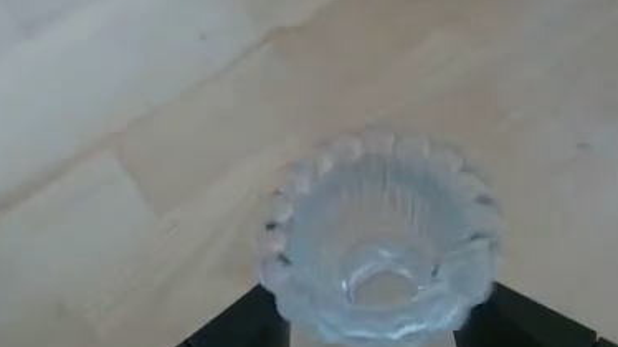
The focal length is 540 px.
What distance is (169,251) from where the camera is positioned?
0.674ft

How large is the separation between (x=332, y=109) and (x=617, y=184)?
0.360 ft

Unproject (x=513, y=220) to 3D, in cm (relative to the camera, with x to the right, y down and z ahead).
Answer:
(7.0, 1.6, 18.3)

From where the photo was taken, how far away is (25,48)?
0.958 ft

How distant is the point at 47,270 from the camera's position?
21.3cm

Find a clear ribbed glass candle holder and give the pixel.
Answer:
(379, 266)

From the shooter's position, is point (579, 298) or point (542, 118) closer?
point (579, 298)

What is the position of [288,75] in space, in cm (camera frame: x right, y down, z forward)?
(-0.9, -4.4, 24.1)

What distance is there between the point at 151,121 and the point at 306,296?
0.572ft

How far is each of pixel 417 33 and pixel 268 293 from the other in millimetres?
177

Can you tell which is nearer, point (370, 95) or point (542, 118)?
point (542, 118)

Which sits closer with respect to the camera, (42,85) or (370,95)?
(370,95)

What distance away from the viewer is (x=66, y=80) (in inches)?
10.68

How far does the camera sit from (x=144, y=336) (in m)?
0.189

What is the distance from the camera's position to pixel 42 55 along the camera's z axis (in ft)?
0.939

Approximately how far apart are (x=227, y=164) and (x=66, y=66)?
0.385 feet

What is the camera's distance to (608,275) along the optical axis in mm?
167

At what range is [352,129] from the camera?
0.218 m
